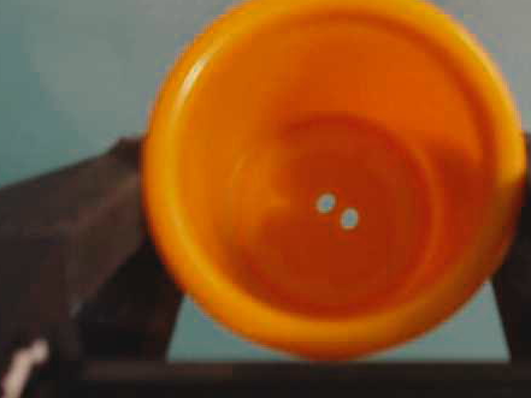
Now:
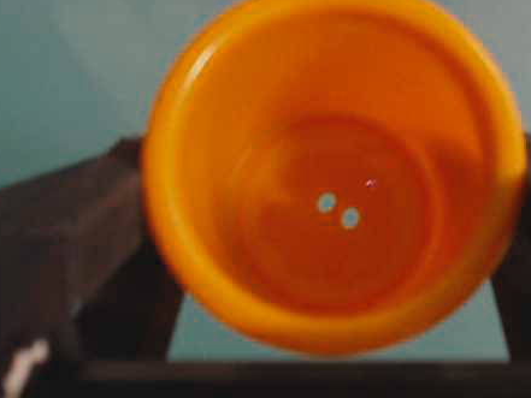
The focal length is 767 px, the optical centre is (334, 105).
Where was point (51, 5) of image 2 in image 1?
[27, 47]
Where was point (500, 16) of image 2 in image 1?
[496, 57]
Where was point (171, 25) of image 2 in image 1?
[153, 67]
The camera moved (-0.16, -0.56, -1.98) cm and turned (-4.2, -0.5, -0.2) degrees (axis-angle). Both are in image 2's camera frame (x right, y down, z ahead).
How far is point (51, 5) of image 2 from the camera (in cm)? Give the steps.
Match in image 1: (27, 47)
Lens distortion: small
Without the rotation = (27, 47) rotated by (4.2, 0.5, 0.2) degrees = (33, -11)
Parallax in x = 33 - 51 = -18 px
Pixels from centre = 33 - 334 = -301 px
Depth = (focal length × move right - pixels from centre × move ahead) / parallax = (767 × (-0.16) - (-301) × (-1.98)) / (-18) = (-122.72 - 595.98) / (-18) = -718.7 / (-18) = 39.9 cm
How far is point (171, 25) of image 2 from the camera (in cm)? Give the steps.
Match in image 1: (153, 67)
Lens distortion: small
Without the rotation = (153, 67) rotated by (4.2, 0.5, 0.2) degrees = (159, 10)
Parallax in y = 10 - 25 = -15 px
Pixels from centre = 10 - 105 = -95 px
Depth = (focal length × move down - pixels from centre × move ahead) / parallax = (767 × (-0.56) - (-95) × (-1.98)) / (-15) = (-429.52 - 188.1) / (-15) = -617.62 / (-15) = 41.2 cm
